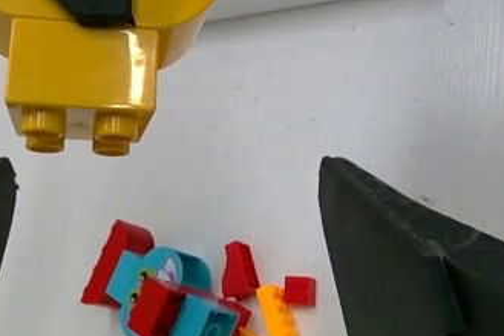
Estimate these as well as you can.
Q1. Moving the small red block at x=155, y=312 toward the small red plastic brick at x=239, y=280: is that a move to the left or to the right in this view?
A1. right

Q2. After a forward step of 0.13 m, would the gripper's fingertips sit beyond the small red plastic brick at x=239, y=280?
A2. Yep

